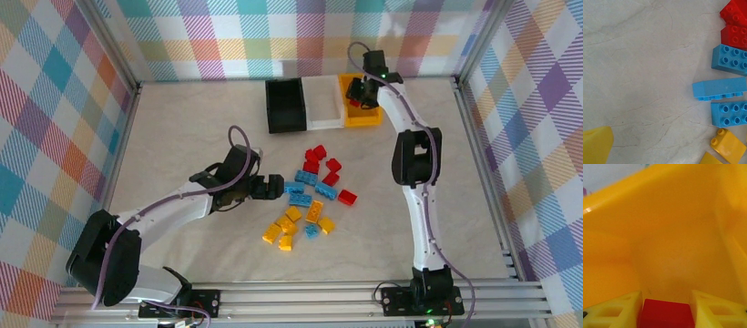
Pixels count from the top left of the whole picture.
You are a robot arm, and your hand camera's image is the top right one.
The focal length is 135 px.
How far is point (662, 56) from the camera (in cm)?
18.0
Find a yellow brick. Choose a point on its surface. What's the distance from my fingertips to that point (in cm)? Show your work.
Where the fingertips would meet: pixel (679, 133), depth ≈ 9.3 cm
Yellow brick: pixel (727, 145), depth ≈ 17.4 cm
Forward = object depth − fingertip depth = 17.4 − 9.3 = 8.1 cm
Right of the fingertips ≈ 6.3 cm
Down from the fingertips ≈ 4.7 cm
Distance = √(forward² + right² + down²) = √(8.1² + 6.3² + 4.7²) = 11.3 cm
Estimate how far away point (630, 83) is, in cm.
16.4
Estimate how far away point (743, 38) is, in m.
0.197
